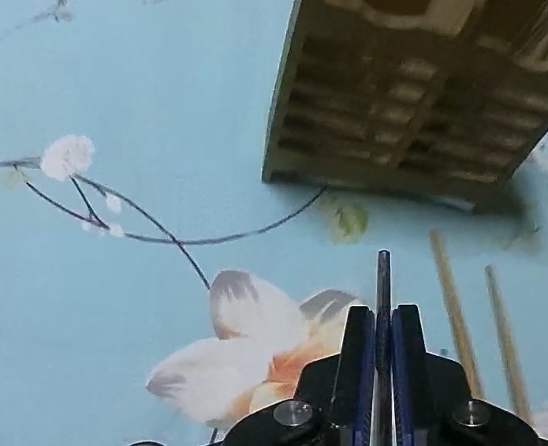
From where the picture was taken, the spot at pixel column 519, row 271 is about 10.4 in away.
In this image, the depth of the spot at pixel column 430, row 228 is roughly 10.7 in.
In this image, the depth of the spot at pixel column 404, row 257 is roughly 10.1 in.
